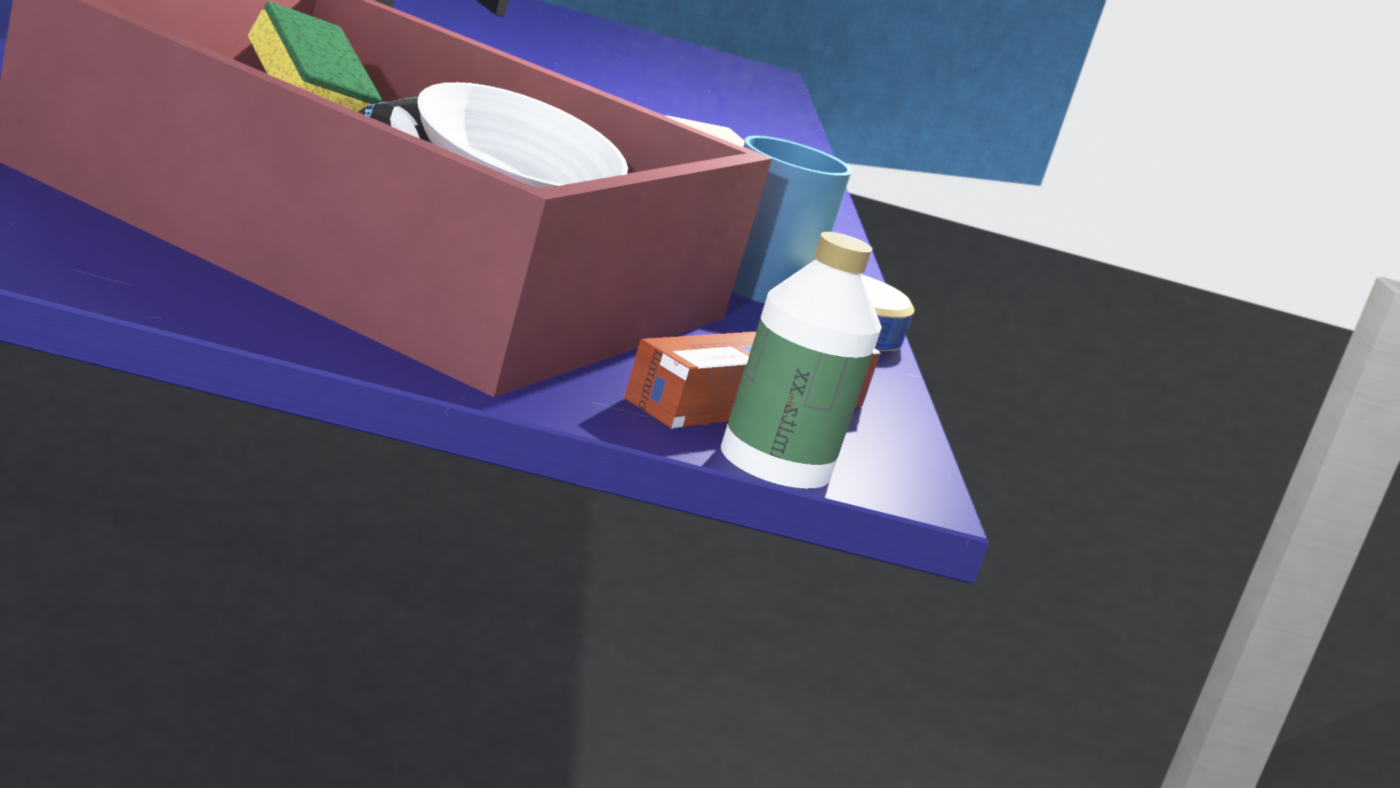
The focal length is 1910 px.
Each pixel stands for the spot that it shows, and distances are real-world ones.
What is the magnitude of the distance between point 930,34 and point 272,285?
5.342 meters

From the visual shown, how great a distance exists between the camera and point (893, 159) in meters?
6.421

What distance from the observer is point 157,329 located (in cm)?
104.1

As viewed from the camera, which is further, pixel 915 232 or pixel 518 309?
pixel 915 232

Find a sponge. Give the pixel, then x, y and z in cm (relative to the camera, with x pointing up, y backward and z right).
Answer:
(311, 56), at (21.8, -123.5, -25.1)

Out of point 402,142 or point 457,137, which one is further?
point 457,137

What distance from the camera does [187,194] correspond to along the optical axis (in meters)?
1.160

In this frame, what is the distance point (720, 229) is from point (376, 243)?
10.55 inches

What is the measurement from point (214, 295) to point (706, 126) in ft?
1.827

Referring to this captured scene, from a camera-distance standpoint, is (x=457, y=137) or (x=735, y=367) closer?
(x=735, y=367)

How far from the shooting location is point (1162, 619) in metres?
3.396

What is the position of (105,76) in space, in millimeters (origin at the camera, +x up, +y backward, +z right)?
(195, -1172, -365)

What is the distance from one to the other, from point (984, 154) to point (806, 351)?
5.738 m

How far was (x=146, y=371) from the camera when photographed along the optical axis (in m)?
1.047

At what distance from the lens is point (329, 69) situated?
123.6cm

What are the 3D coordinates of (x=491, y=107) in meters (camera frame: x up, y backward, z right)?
(0.191, -1.273, -0.139)

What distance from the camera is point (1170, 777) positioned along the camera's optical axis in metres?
2.737

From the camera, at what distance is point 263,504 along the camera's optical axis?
9.272 feet
